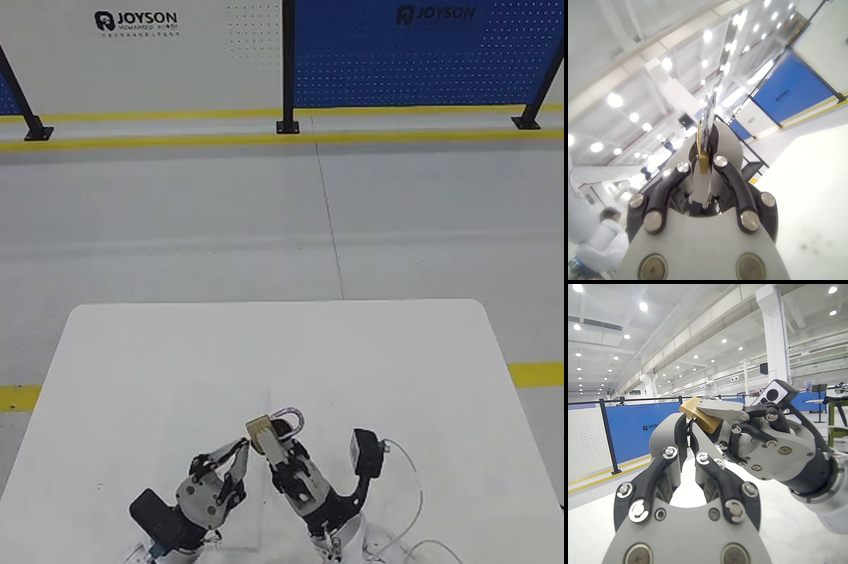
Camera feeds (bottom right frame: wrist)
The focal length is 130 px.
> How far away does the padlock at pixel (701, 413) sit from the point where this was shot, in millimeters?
155 mm
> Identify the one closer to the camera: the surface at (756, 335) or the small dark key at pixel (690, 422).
the small dark key at pixel (690, 422)
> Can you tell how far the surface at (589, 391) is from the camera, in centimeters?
604.8 cm
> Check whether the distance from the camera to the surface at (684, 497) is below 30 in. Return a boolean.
true
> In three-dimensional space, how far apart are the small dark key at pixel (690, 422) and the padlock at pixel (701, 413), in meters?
0.020 m
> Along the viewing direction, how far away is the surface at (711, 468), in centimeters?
8.5 cm
